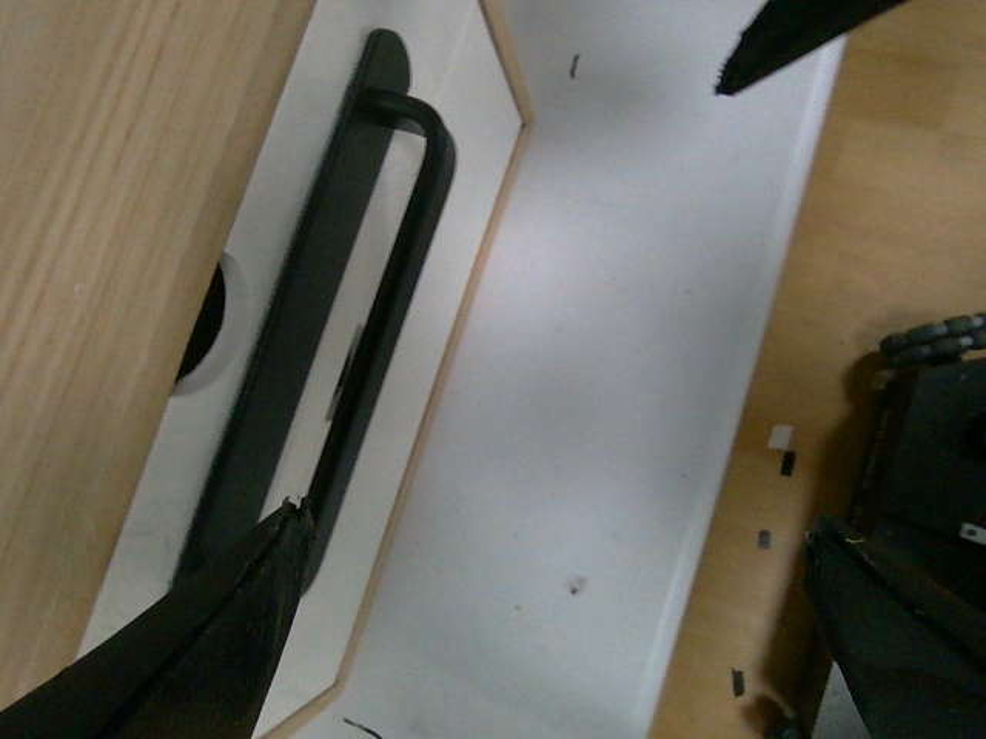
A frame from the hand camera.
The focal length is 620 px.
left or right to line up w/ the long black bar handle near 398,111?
The answer is left.
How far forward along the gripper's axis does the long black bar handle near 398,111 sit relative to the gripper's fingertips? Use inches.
5.0 in more.
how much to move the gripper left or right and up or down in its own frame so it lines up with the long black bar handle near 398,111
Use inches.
It's 1.5 in left and 1.8 in up in the gripper's frame.
